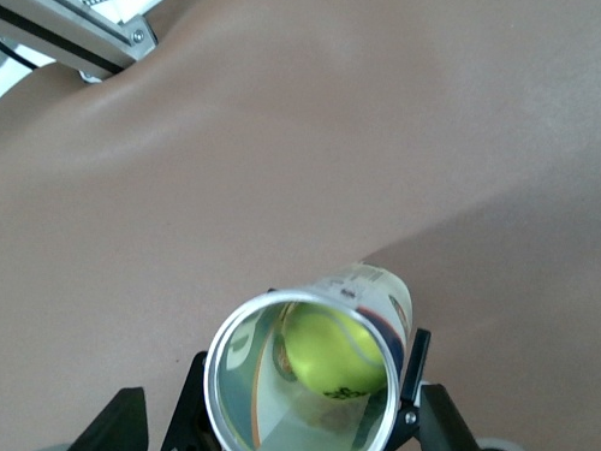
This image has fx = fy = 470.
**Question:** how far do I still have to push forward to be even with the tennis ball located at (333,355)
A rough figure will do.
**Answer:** approximately 3 cm

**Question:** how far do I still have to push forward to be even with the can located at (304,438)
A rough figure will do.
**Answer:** approximately 2 cm

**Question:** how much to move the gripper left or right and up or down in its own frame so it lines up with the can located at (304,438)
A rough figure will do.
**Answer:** 1 cm to the right; 3 cm down

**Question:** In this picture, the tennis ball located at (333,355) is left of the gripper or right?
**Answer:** right

